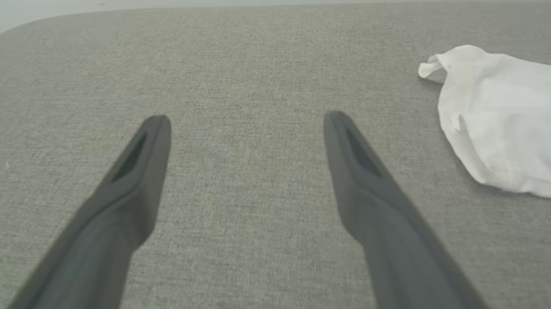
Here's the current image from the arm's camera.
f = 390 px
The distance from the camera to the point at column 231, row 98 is 10.2 in.
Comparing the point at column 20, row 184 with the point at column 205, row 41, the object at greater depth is the point at column 205, row 41.
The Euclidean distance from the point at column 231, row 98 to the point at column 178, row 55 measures 3.4 in.
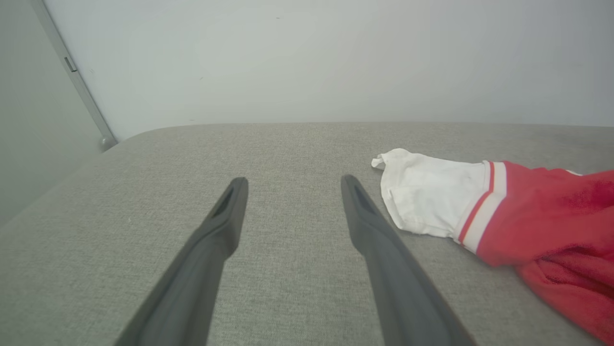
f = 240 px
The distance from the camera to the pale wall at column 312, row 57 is 20.9 in.
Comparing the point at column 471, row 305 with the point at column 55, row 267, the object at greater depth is the point at column 55, row 267.
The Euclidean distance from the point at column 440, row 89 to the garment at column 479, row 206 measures 18.0 in.
